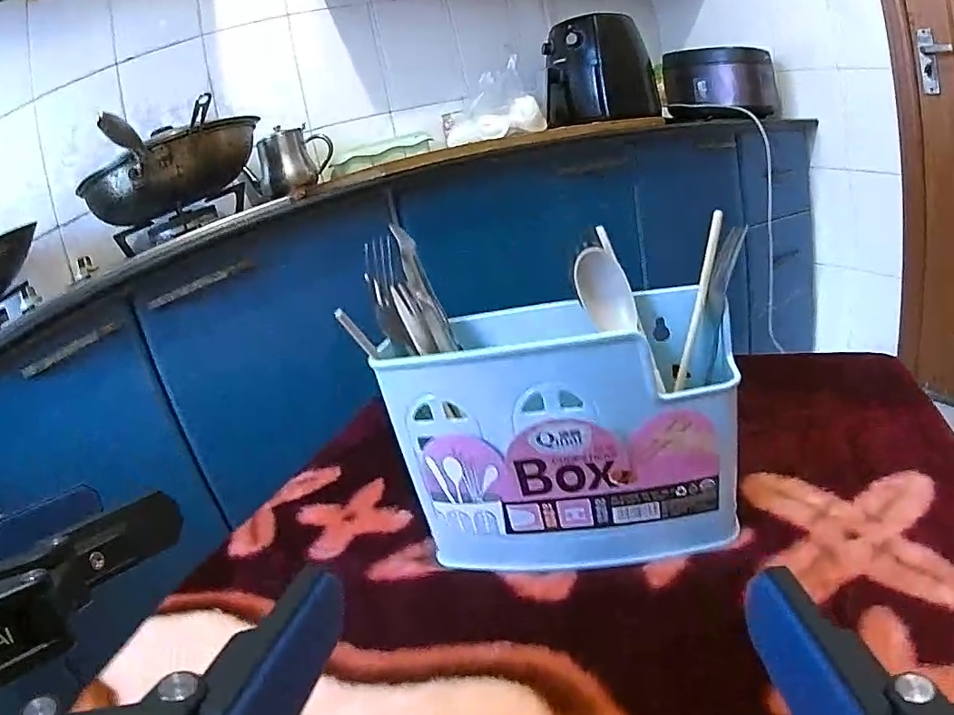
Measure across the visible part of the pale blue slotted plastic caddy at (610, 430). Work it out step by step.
Actual size: about 18.3 cm
Opposite edges: (405, 460), (736, 413)
Apparent size = sqrt((736 - 405)^2 + (460 - 413)^2) = 334 px
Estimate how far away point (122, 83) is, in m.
0.721
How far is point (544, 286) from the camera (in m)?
0.913
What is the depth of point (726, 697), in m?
0.214
